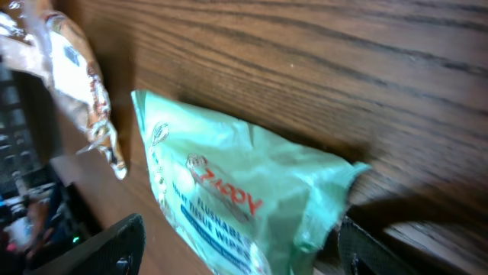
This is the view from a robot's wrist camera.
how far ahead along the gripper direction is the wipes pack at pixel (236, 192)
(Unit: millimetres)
Close to 5 millimetres.
